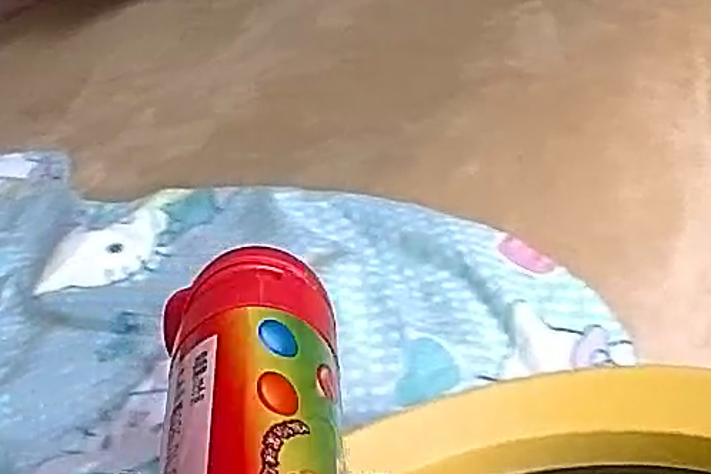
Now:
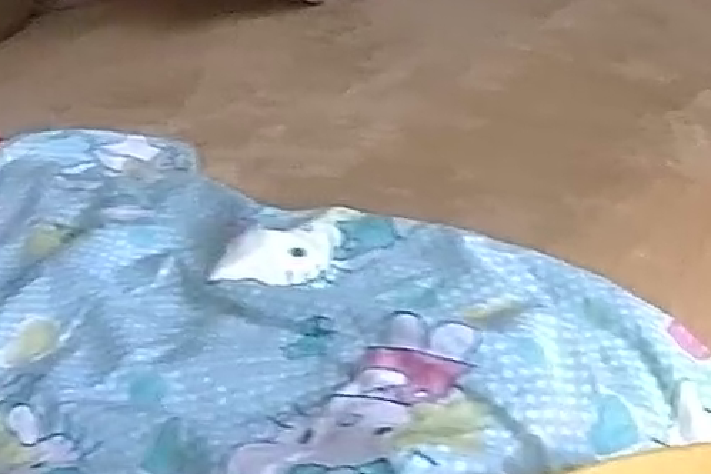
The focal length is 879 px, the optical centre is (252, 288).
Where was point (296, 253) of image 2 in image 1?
[114, 249]
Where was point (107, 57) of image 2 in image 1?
[9, 75]
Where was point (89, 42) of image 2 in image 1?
out of view
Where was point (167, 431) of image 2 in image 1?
out of view
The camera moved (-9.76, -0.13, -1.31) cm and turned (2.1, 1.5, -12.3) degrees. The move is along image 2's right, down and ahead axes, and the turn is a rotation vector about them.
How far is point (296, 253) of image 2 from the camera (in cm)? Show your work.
Same point in image 1: (114, 249)
Lens distortion: small
With the camera's turn undone = (114, 249) rotated by (-2.1, -1.5, 12.3) degrees = (99, 250)
Disparity in x = 99 - 296 = -197 px
Pixels from centre = 99 - 252 = -153 px
Depth = (focal length · move right - pixels from centre · move ahead) / disparity = (879 · (-9.76) - (-153) · (-1.31)) / (-197) = (-8579.04 - 200.43) / (-197) = -8779.47 / (-197) = 44.6 cm
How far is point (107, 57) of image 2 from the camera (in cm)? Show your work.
Same point in image 1: (9, 75)
Lens distortion: too large to triangulate
Estimated depth ≈ 115.7 cm
